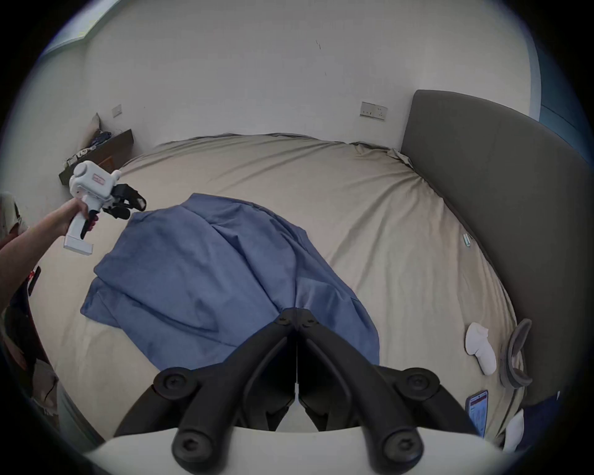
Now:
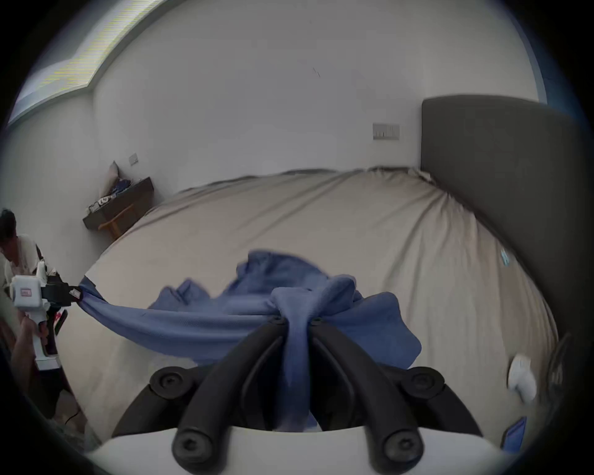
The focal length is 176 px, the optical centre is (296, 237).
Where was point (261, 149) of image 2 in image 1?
[247, 109]
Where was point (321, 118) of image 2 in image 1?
[312, 88]
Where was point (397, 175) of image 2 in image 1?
[376, 152]
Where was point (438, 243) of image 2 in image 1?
[404, 212]
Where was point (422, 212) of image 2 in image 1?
[393, 184]
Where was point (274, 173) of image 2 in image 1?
[256, 134]
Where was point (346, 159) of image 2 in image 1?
[329, 130]
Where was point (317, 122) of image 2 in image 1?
[308, 91]
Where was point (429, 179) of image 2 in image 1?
[406, 162]
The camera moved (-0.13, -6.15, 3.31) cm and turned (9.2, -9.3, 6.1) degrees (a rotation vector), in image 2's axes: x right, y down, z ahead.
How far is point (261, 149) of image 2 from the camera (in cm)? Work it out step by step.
Match in image 1: (247, 109)
Lens distortion: too large to triangulate
Depth by eye ≈ 105.9 cm
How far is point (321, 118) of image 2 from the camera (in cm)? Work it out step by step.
Match in image 1: (312, 88)
Lens distortion: too large to triangulate
Depth by eye ≈ 89.9 cm
